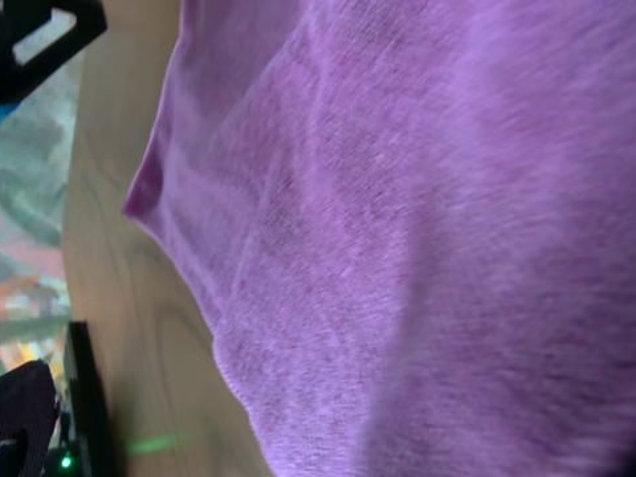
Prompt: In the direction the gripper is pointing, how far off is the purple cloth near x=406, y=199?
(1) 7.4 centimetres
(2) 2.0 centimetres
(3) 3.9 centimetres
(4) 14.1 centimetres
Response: (3)

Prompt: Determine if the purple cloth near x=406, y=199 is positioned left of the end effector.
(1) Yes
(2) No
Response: (2)

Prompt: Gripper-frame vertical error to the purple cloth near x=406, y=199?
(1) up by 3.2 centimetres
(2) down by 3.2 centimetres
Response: (1)

